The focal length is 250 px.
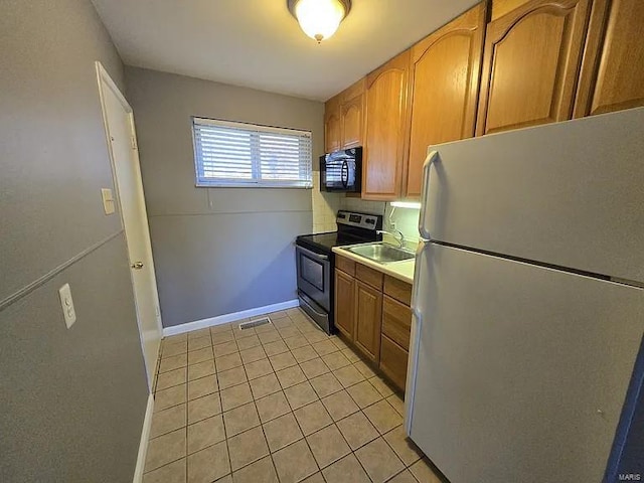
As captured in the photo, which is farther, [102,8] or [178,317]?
[178,317]

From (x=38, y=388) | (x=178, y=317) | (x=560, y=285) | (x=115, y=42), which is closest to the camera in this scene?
(x=38, y=388)

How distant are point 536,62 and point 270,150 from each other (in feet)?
7.30

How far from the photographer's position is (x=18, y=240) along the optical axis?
60 centimetres

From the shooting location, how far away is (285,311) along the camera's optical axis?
308cm

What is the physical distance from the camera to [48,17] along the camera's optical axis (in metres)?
0.88

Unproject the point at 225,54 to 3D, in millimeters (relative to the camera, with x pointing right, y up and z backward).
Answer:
(-731, 1420, -1899)

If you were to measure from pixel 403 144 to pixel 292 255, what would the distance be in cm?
176

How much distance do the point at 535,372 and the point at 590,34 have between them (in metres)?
1.32

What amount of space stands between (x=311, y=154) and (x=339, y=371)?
2.30 metres

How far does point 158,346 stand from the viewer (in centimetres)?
231

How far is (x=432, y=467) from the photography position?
4.42 feet

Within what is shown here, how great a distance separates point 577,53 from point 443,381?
1.53 metres

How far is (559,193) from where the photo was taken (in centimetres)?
76

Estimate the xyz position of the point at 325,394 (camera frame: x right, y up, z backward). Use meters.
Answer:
(0.03, -1.12, -1.83)

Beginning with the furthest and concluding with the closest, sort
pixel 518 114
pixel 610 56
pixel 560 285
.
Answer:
pixel 518 114
pixel 610 56
pixel 560 285

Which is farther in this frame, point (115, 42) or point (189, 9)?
point (115, 42)

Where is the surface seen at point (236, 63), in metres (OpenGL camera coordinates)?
(-0.69, 1.45, -2.03)

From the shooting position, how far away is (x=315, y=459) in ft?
4.53

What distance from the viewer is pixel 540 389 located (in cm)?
84

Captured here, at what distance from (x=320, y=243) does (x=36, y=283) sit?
2141 millimetres

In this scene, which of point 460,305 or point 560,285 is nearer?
point 560,285

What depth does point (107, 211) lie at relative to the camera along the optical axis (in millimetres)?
1268
